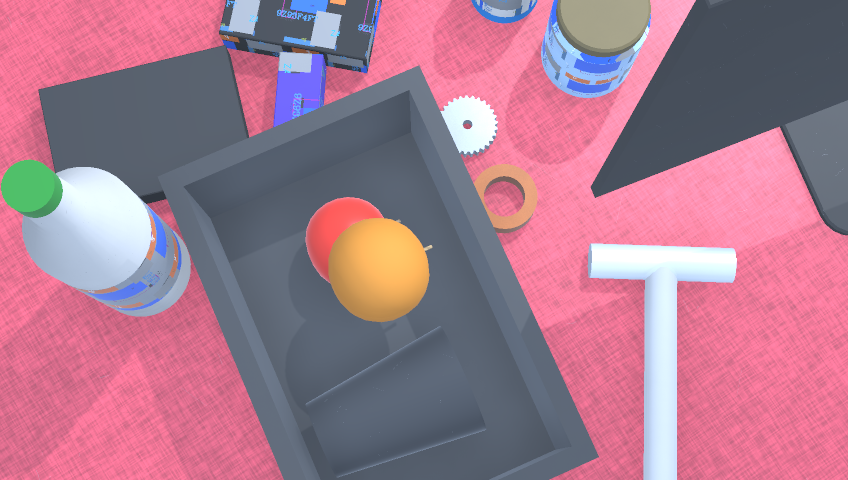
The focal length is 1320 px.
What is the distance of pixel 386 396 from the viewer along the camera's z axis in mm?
940

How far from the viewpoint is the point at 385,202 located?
3.418ft

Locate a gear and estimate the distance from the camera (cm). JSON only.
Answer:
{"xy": [476, 119], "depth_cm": 104.4}

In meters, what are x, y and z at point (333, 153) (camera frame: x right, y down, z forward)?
(-0.069, -0.066, 1.012)

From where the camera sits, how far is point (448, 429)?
0.946 metres

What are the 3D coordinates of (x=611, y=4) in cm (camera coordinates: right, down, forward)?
(13.5, -16.9, 95.3)

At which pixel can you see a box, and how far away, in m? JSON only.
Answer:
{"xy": [299, 85], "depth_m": 1.022}

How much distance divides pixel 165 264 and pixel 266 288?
0.352 ft

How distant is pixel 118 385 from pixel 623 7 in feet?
1.560

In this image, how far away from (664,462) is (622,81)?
299mm

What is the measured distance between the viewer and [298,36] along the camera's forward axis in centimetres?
103.0

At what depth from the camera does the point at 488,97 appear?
105.9 cm

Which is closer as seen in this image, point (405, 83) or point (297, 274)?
point (405, 83)

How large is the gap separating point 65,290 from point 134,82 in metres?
0.171

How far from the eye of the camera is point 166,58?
41.97 inches

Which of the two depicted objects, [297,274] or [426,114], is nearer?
[426,114]

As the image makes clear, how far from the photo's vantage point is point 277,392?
0.960m

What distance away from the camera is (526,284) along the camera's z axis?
40.67 inches
